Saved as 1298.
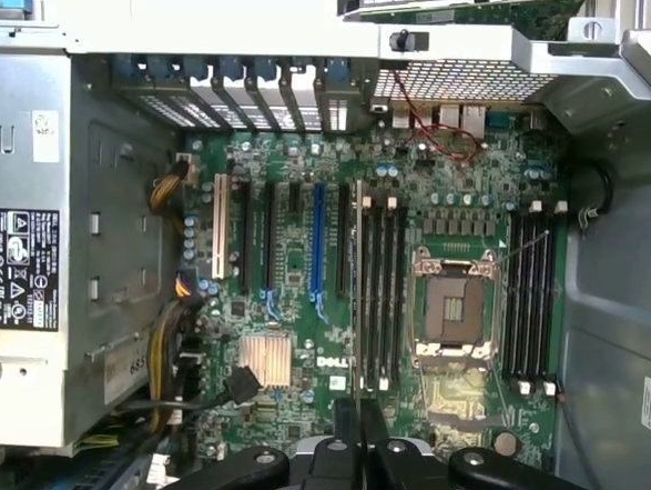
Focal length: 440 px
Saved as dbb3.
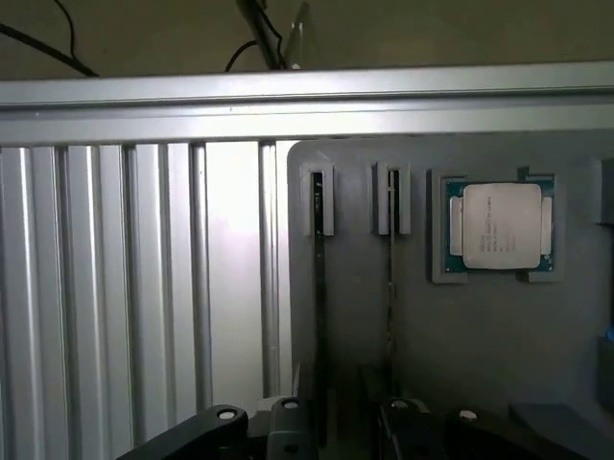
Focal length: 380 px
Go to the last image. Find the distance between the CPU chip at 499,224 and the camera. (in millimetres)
~182 mm

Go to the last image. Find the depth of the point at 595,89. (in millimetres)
~198 mm

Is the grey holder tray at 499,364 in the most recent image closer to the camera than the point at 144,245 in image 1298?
yep

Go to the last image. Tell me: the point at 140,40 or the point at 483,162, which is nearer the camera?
the point at 483,162

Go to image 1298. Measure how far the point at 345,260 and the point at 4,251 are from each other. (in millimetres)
~233 mm

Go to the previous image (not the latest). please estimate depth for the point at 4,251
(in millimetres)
~228 mm

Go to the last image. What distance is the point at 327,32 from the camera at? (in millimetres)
~1011 mm

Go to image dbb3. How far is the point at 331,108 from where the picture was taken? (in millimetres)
~208 mm

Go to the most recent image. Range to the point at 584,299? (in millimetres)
~194 mm

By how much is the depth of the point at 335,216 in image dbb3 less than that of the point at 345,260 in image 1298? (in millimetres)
166 mm

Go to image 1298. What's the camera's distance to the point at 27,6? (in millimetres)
~230 mm

